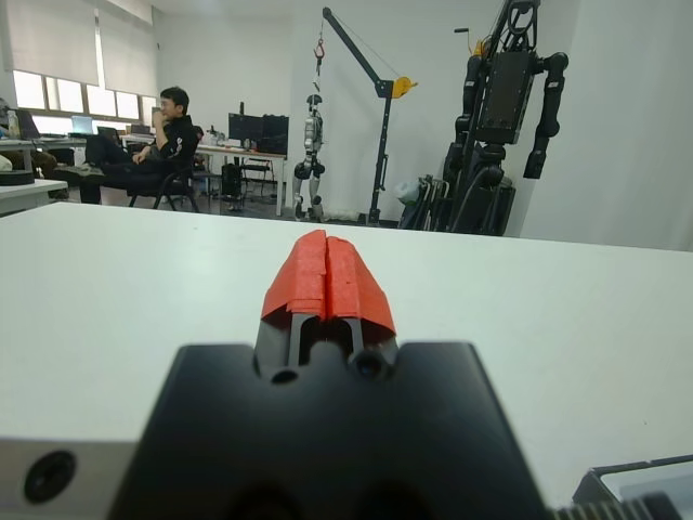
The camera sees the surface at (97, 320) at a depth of 0.26 meters.
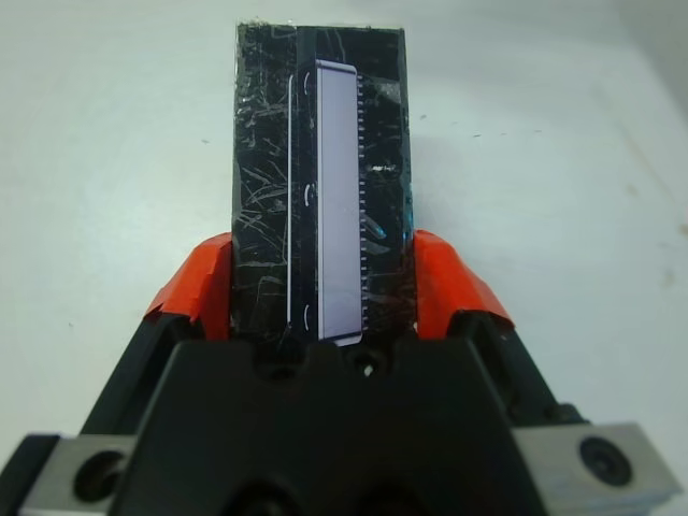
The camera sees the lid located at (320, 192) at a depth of 0.11 meters.
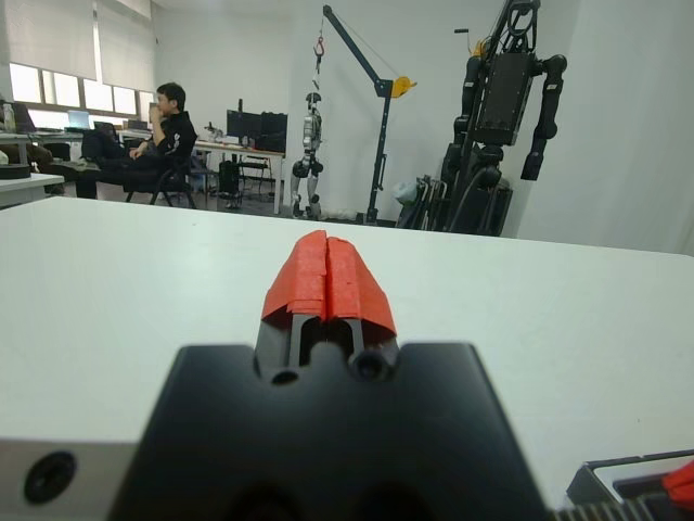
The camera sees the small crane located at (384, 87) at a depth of 2.06 meters.
